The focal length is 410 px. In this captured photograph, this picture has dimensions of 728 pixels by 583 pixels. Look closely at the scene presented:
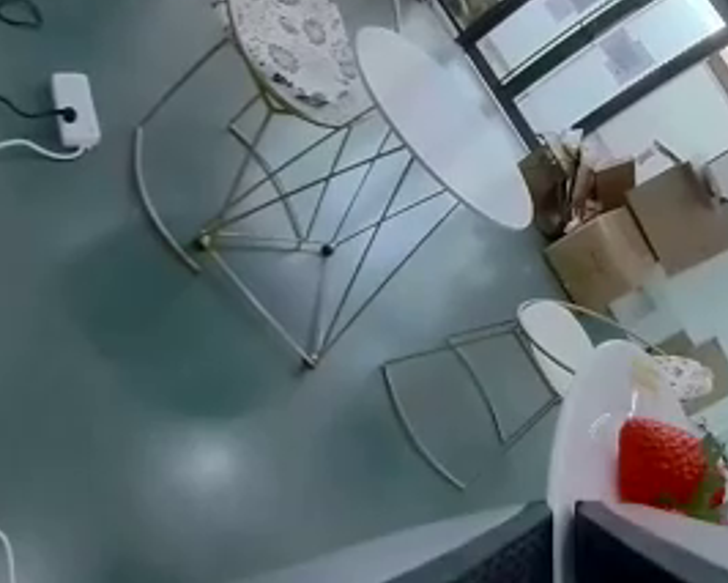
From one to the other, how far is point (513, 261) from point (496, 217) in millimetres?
1790

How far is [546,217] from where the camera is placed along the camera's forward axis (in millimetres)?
3097

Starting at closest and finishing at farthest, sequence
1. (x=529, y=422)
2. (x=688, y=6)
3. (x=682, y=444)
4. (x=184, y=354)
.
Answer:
1. (x=682, y=444)
2. (x=184, y=354)
3. (x=529, y=422)
4. (x=688, y=6)

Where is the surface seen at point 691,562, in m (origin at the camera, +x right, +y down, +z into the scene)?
(0.056, 0.054, 0.052)

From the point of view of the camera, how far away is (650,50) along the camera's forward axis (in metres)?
2.987

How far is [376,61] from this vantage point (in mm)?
695

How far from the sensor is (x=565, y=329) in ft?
3.713

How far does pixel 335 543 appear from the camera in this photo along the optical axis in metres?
0.898

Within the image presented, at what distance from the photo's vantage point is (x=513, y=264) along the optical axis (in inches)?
92.68

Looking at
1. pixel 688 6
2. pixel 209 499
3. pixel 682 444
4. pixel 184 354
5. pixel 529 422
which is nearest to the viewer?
pixel 682 444

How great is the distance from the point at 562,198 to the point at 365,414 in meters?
2.610

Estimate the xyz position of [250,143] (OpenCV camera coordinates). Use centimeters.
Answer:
(-38.5, -46.8, 141.0)

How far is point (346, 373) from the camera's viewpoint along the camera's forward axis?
47.23 inches

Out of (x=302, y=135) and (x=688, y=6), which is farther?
(x=688, y=6)

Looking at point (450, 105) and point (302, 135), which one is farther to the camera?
point (302, 135)

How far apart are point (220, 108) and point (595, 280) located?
2413mm

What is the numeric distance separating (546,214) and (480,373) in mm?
2067

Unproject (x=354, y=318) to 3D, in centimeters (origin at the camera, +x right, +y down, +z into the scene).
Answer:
(-2.9, 8.0, 127.3)

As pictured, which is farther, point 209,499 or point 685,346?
point 685,346

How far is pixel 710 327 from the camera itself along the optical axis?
284.1 cm

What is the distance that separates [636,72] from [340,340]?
3.901m

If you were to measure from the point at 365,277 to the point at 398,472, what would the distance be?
0.644 meters

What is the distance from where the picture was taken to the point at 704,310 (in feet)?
9.364
